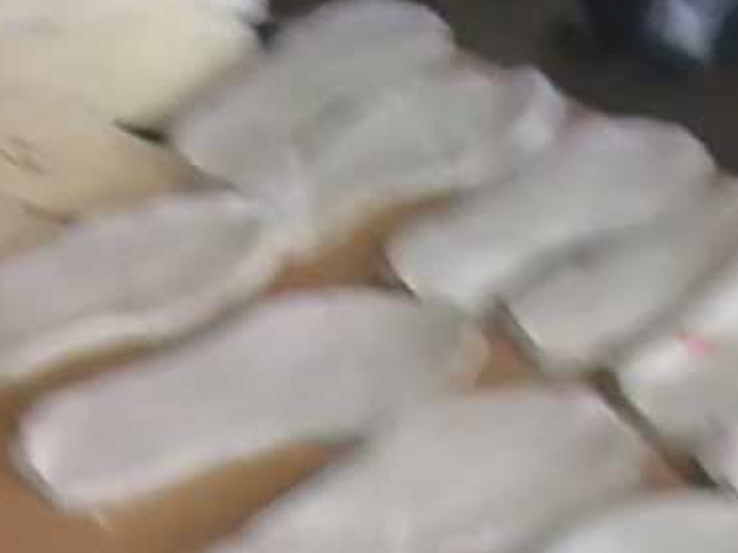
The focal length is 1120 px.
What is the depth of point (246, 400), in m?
0.660
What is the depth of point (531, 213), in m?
0.783
